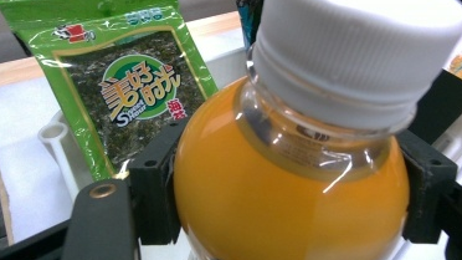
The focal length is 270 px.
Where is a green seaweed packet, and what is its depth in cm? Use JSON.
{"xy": [106, 37], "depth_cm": 19.5}
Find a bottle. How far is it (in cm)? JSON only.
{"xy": [291, 177], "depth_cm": 5.9}
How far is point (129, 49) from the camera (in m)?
0.201
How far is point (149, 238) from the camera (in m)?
0.072
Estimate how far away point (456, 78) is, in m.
0.244
